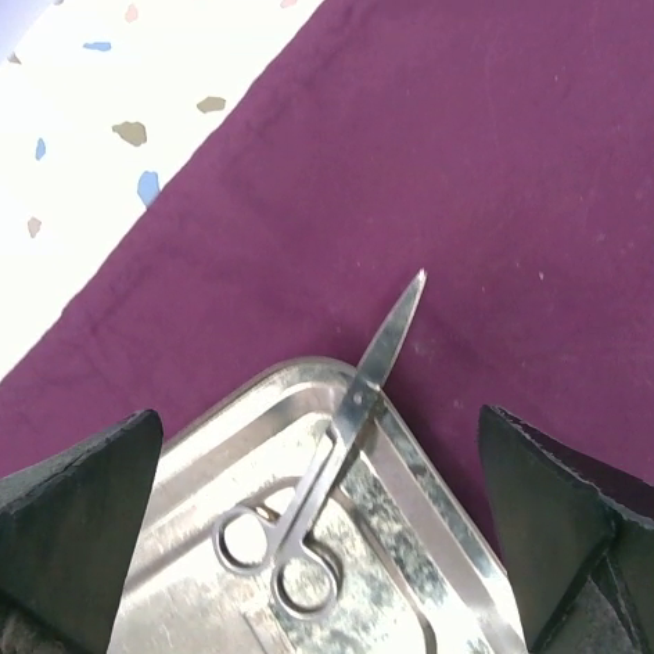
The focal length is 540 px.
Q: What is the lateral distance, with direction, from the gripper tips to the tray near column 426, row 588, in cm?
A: Looks like 3.5cm right.
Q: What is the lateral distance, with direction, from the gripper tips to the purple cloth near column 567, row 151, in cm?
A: Looks like 8.2cm right.
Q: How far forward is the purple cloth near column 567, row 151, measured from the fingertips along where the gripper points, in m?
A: Close to 0.083m.
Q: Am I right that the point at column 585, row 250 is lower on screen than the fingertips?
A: No.
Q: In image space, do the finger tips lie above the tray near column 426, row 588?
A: Yes.
